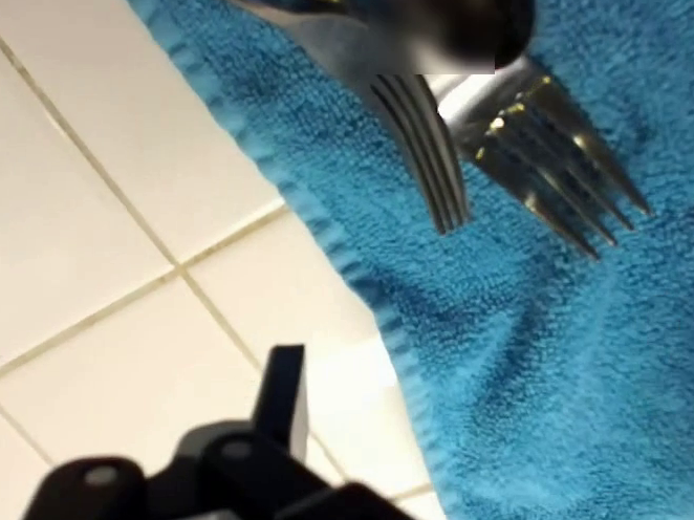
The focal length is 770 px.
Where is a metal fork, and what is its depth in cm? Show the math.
Pixel: (526, 136)
Endpoints: (475, 74), (612, 244)
Size in pixels = sqrt((612 - 475)^2 + (244 - 74)^2) = 218 px
Real size ≈ 5.6 cm
Distance from the camera = focal length * real size / size in pixels = 770 * 5.6 / 218 = 19.8 cm
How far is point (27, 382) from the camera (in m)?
0.286
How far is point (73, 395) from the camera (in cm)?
28.4
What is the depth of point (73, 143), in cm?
22.9
